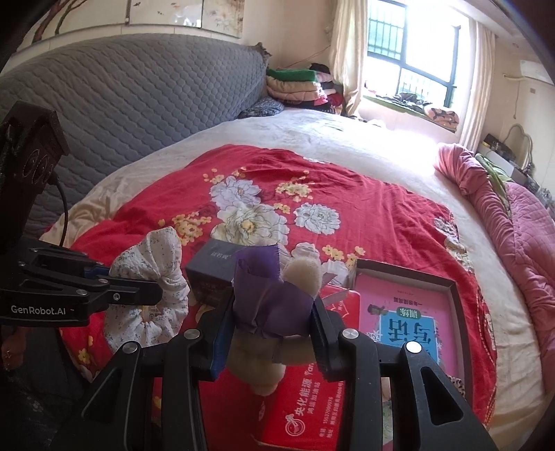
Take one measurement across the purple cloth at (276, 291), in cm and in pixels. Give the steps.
Actual size: about 3.5 cm
Edge pixels: (233, 291), (304, 291)
Apparent size = 304 - 233 = 71 px
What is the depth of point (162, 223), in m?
0.42
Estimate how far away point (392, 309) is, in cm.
29.1
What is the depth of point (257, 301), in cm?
9.5
